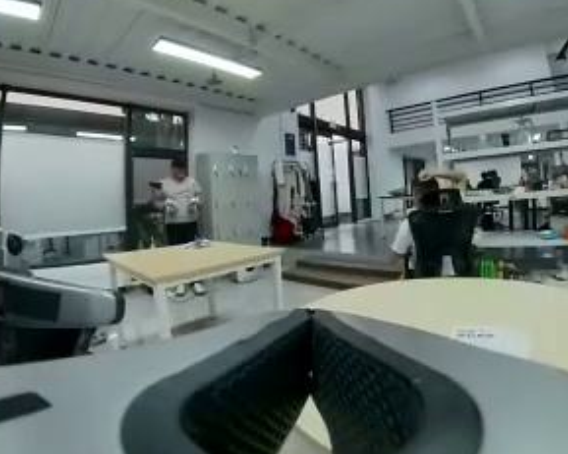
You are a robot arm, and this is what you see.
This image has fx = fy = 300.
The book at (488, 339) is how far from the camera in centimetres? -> 62 cm
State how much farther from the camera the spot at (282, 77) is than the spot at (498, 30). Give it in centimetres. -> 163 cm
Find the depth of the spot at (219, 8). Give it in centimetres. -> 217 cm
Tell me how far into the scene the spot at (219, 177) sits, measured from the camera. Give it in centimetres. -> 406 cm
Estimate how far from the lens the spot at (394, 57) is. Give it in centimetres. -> 310 cm
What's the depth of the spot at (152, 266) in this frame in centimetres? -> 180 cm
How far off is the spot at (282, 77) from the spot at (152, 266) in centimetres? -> 322 cm
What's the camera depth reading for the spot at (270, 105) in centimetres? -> 466 cm
